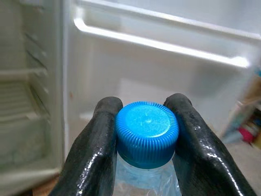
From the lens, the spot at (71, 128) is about 16 in away.
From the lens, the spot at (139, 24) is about 12 in away.
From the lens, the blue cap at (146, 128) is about 3 in away.
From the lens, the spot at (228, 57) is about 12 in away.
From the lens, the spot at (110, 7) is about 11 in away.
